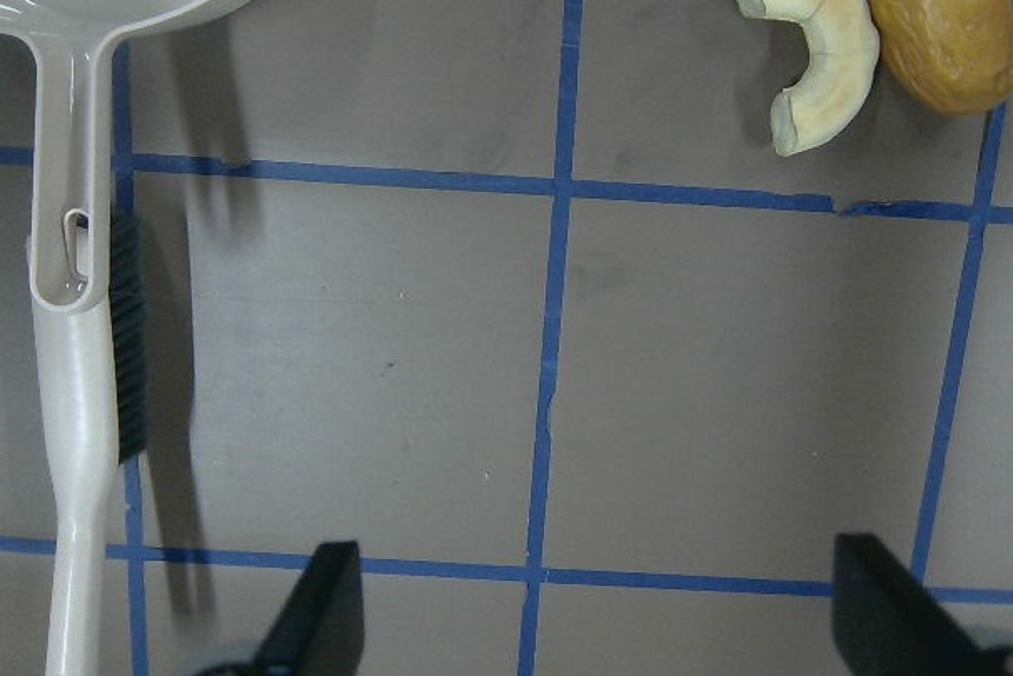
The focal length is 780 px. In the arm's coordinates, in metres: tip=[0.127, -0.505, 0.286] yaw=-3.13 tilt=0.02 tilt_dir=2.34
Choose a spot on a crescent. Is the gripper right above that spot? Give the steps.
Crescent: pixel (821, 44)
Going straight down, the gripper lands at: (555, 319)
Offset right in the picture ~ 0.140 m
Offset up in the picture ~ 0.145 m
Picture right, in the arm's axes = (cos(yaw), sin(yaw)) = (cos(-3.13), sin(-3.13)) = (-1.000, -0.012)
Picture up, in the arm's axes = (-sin(yaw), cos(yaw)) = (0.012, -1.000)
Move = offset right * picture right + offset up * picture up = 0.140 * (-1.000, -0.012) + 0.145 * (0.012, -1.000) = (-0.138, -0.147) m
New position = tip + move = (0.127, -0.505) + (-0.138, -0.147) = (-0.011, -0.652) m
Length of the move = sqrt((-0.138)**2 + (-0.147)**2) = 0.202 m
Lined up (within 0.02 m)? 0.202 >= 0.02, so no
